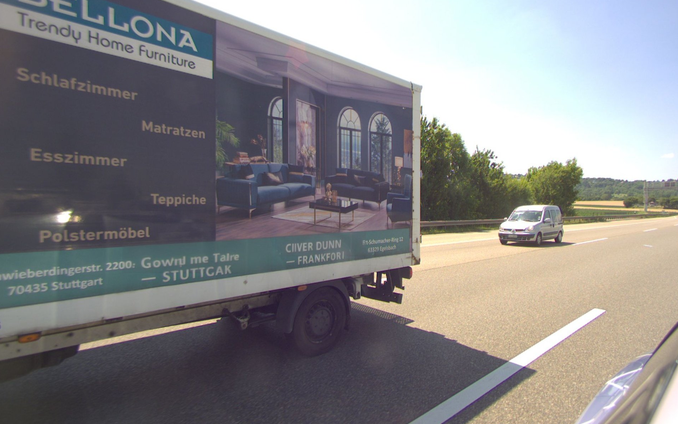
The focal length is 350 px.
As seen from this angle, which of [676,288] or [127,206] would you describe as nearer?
[127,206]

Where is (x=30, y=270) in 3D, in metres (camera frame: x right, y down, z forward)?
(-1.87, 0.34, 2.12)

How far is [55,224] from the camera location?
2234 millimetres

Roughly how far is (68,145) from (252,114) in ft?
4.26

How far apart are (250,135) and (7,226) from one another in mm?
1663

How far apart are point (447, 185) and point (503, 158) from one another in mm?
14339

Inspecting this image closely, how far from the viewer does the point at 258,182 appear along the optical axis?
9.80 ft

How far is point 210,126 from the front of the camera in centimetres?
272

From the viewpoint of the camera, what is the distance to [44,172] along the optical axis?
221 centimetres

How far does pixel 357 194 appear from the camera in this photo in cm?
380

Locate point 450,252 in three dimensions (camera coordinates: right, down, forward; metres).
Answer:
(3.92, 1.36, 12.48)

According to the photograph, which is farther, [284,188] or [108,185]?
[284,188]

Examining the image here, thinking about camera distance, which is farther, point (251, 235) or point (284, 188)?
point (284, 188)

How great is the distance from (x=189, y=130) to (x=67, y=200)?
90 cm

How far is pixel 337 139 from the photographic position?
11.9 feet

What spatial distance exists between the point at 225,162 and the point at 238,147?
18 cm

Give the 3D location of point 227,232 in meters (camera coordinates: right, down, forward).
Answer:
(-0.90, 0.16, 2.82)

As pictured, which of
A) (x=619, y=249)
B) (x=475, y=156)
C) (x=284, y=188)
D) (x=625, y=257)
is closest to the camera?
(x=284, y=188)

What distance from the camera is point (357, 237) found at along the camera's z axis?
3.79 meters

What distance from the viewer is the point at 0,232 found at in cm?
206

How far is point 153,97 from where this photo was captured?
8.01 ft

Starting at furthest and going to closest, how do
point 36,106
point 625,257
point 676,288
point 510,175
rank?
point 510,175, point 625,257, point 676,288, point 36,106

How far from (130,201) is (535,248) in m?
14.5
